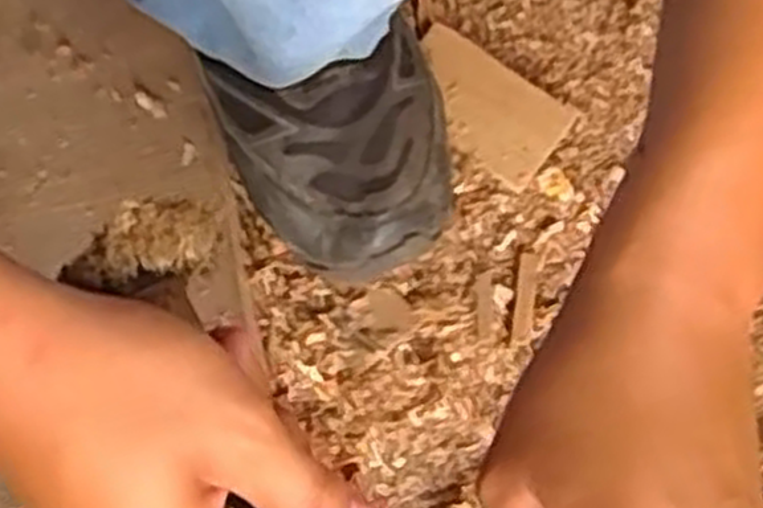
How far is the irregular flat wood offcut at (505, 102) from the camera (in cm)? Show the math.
Edges: (422, 39), (568, 136)
True span ≈ 9.4 cm
Apparent span = √((568 - 422)² + (136 - 39)²) = 175 px
Focal length ≈ 1040 px
Depth = focal length × true span / apparent span = 1040 × 9.4 / 175 = 55.9 cm
